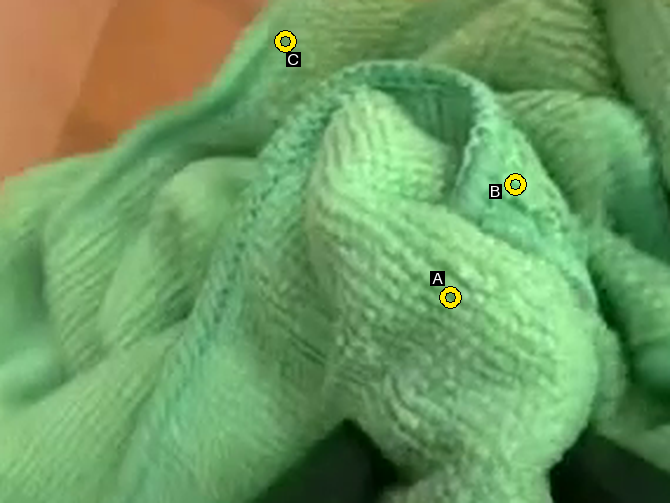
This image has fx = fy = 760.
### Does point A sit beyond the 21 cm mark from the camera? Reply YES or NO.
NO

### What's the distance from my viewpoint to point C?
13.0 cm

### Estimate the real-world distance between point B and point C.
5.3 cm

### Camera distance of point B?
9.5 cm

